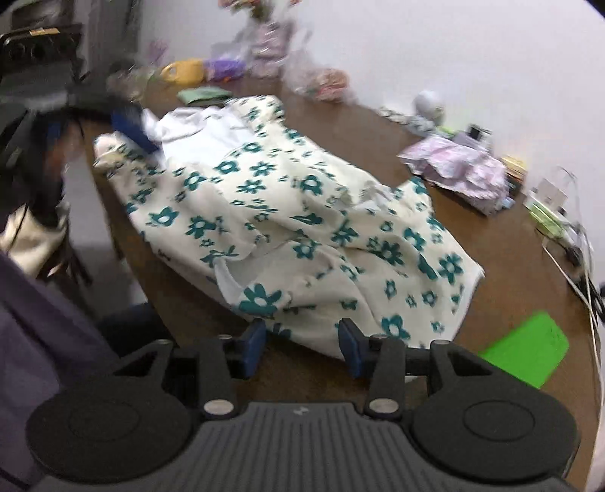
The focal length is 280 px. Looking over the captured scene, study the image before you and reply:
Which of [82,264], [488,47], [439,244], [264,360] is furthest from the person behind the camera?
[82,264]

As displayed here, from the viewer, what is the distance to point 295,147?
1.339ft

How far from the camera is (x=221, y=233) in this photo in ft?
0.774

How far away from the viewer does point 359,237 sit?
0.253 meters

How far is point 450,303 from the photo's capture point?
235 millimetres

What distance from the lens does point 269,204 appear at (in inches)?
11.52

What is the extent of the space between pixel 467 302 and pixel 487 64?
690mm

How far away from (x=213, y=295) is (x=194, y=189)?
122mm

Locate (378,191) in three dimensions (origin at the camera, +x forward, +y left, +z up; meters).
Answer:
(0.320, -0.086, 0.077)

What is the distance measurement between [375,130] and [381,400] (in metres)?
0.662

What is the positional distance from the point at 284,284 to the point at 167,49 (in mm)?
2528

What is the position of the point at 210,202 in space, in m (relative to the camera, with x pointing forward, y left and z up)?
(0.253, 0.089, 0.052)

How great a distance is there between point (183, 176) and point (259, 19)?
997 mm

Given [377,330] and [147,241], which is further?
[147,241]

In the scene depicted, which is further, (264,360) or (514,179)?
(514,179)

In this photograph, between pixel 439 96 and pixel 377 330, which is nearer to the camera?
pixel 377 330

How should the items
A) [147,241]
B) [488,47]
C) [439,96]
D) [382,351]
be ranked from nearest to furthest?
1. [382,351]
2. [147,241]
3. [488,47]
4. [439,96]

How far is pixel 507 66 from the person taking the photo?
1.492 ft

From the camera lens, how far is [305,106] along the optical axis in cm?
66.3

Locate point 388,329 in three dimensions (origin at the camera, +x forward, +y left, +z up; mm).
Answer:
(200, -62, -54)

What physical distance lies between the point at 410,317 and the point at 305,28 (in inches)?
44.01

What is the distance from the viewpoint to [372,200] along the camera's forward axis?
0.316m

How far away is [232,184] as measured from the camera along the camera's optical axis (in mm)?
314
